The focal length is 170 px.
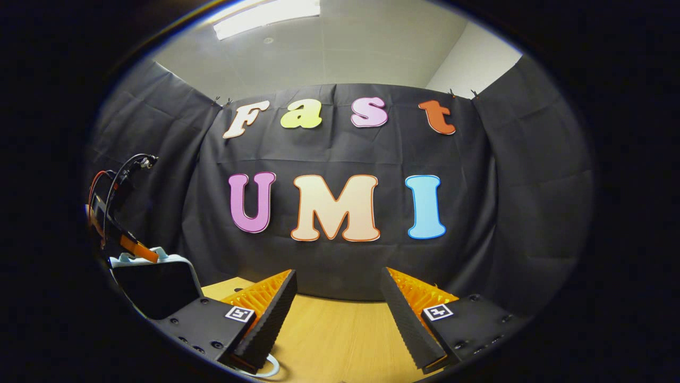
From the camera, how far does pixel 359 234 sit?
2.220 ft

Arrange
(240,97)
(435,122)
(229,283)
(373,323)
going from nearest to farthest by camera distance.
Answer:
(373,323) → (229,283) → (435,122) → (240,97)

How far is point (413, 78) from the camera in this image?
164.5 centimetres

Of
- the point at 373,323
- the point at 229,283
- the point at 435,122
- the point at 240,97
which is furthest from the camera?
the point at 240,97

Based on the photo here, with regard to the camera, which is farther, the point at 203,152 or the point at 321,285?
the point at 203,152

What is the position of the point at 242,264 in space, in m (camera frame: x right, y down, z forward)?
(-0.503, 0.398, 0.704)

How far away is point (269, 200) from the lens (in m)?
0.710

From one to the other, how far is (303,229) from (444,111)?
1062 millimetres

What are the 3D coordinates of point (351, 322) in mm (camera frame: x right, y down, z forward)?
(40, 538, 476)

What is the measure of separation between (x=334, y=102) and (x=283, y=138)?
37.3 cm

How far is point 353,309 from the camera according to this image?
0.574 metres

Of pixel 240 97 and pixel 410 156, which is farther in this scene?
pixel 240 97

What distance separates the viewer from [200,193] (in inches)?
30.36

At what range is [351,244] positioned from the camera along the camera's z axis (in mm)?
674

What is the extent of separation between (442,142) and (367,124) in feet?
1.327

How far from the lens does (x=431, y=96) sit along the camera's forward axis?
31.06 inches

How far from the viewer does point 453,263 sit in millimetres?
622

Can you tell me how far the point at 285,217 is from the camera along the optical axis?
2.342 ft

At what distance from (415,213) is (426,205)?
0.065 metres

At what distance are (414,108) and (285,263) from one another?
112.9 centimetres

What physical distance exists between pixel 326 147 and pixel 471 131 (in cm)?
84.9

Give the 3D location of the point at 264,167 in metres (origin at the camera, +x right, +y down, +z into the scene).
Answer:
(-0.367, -0.157, 0.758)
